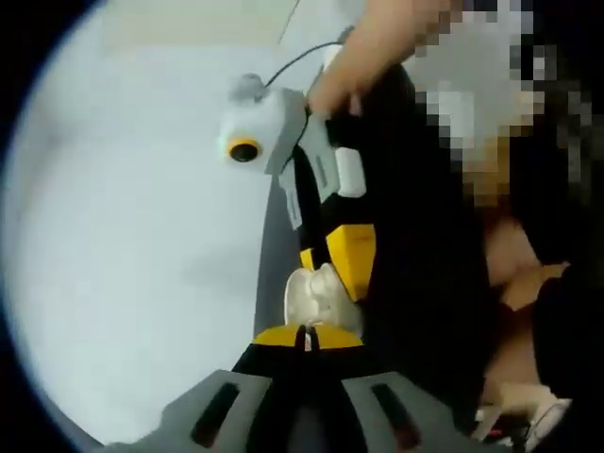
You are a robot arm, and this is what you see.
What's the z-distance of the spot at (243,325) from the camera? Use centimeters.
Around 66.5 centimeters
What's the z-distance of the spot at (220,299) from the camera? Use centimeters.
Around 65.8 centimeters
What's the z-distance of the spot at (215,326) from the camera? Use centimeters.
Around 61.9 centimeters
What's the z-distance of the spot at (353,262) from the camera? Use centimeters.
Around 12.1 centimeters
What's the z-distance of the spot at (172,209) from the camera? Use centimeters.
Around 66.2 centimeters
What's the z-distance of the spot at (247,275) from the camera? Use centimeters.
Around 72.8 centimeters
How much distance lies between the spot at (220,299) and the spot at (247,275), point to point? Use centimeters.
Around 14.4 centimeters
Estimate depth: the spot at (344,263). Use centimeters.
Around 12.3 centimeters
